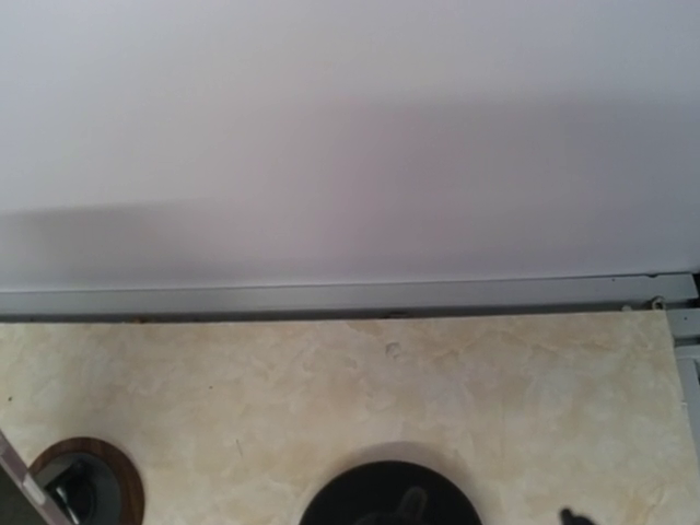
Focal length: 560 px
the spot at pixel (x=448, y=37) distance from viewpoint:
8.7 inches
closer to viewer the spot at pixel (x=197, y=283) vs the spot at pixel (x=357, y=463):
The spot at pixel (x=357, y=463)
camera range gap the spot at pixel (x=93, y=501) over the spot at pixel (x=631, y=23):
4.4 inches
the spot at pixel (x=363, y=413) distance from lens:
13.9 inches
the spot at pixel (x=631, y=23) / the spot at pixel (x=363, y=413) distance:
10.6 inches
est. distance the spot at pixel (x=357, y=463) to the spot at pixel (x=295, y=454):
1.5 inches
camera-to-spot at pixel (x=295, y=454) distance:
13.5 inches
